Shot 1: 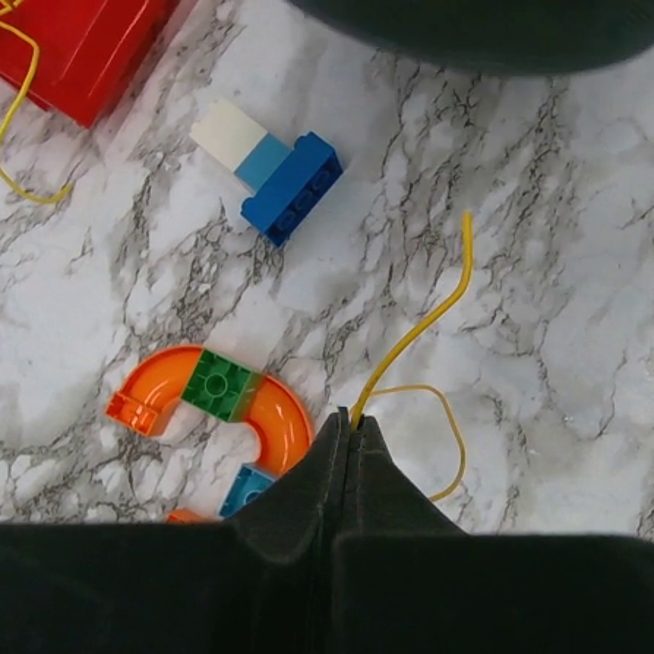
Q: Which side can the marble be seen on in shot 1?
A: right
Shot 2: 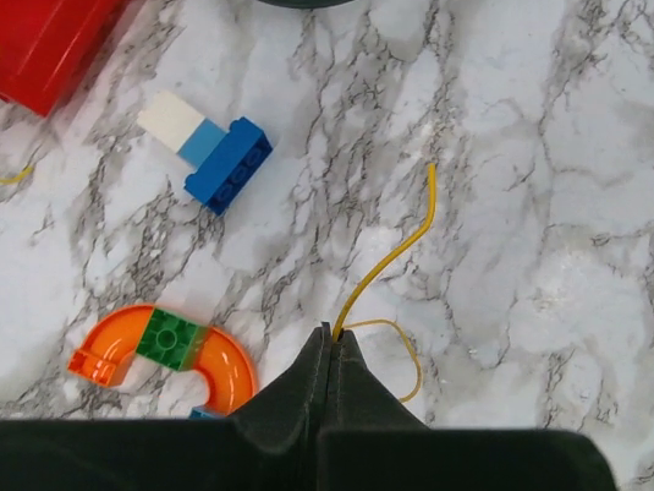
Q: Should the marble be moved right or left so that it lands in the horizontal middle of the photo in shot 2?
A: left
